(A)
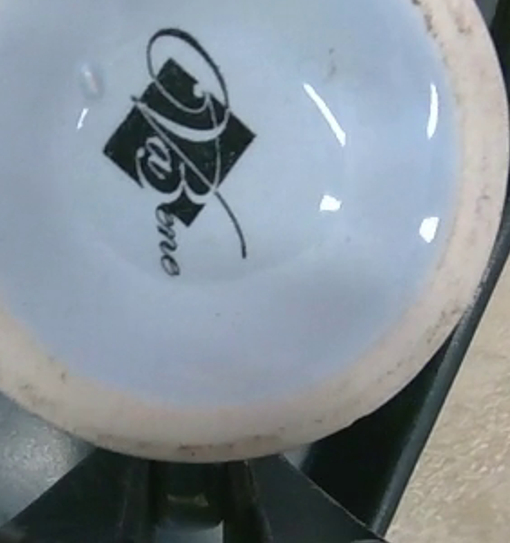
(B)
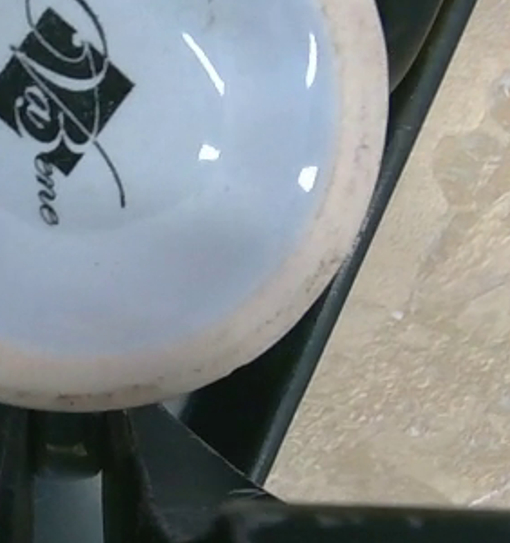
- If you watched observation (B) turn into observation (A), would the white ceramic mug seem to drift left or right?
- Right
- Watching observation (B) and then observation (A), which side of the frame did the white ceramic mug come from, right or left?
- Left
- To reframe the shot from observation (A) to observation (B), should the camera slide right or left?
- Right
